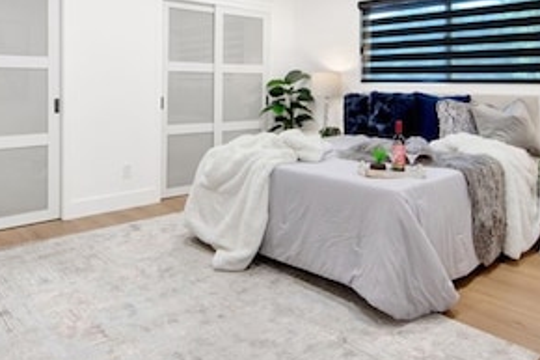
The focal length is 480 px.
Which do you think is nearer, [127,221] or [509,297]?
[509,297]

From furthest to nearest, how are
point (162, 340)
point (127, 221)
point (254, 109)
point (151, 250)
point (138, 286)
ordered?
point (254, 109), point (127, 221), point (151, 250), point (138, 286), point (162, 340)

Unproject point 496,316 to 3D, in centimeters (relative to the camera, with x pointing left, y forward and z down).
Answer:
(-116, 279, 67)

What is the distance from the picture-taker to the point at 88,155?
4186mm

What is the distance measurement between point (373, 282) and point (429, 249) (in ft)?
1.08

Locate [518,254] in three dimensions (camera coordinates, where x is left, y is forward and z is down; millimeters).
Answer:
(-1639, 3521, 455)

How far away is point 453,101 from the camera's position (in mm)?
4197

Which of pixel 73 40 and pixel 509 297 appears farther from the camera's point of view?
pixel 73 40

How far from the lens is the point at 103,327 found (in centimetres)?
247

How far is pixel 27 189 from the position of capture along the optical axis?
3.92 metres

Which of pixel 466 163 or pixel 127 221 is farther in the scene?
pixel 127 221

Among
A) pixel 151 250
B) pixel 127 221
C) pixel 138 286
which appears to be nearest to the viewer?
pixel 138 286

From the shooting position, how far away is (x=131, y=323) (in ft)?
8.25

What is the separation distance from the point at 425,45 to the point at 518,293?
251cm

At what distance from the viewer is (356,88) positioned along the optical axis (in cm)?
528

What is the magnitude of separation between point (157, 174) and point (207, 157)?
1.33 m

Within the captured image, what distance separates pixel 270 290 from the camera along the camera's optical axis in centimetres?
295

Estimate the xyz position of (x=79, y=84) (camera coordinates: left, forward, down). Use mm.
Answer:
(1679, 4006, -835)

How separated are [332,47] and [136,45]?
2261 mm

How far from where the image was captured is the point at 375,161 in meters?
3.12

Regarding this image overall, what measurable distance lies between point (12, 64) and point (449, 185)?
11.0 feet

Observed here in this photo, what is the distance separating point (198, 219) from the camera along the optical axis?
3615 mm

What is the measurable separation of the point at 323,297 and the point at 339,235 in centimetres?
35
